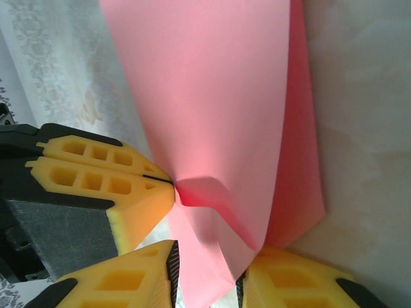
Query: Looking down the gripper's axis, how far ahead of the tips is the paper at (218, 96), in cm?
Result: 1.6 centimetres
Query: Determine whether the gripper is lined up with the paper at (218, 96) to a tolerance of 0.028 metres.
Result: no
